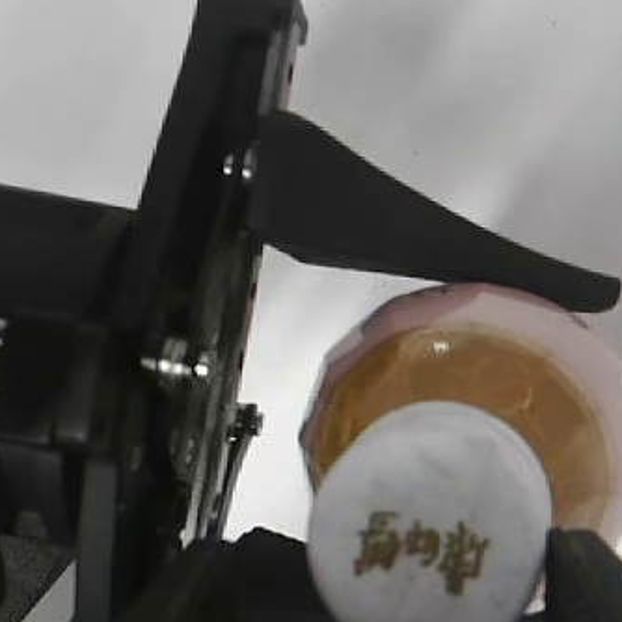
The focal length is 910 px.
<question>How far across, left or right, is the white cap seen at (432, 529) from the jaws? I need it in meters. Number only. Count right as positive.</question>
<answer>0.005</answer>
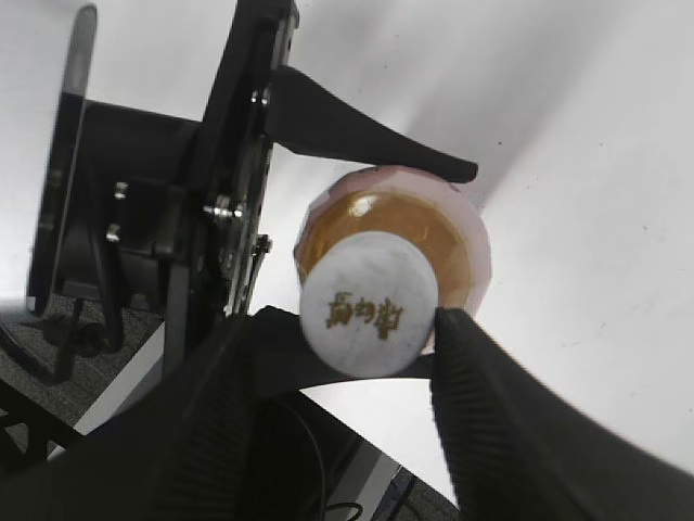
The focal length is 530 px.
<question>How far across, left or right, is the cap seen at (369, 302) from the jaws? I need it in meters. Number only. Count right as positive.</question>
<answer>0.005</answer>
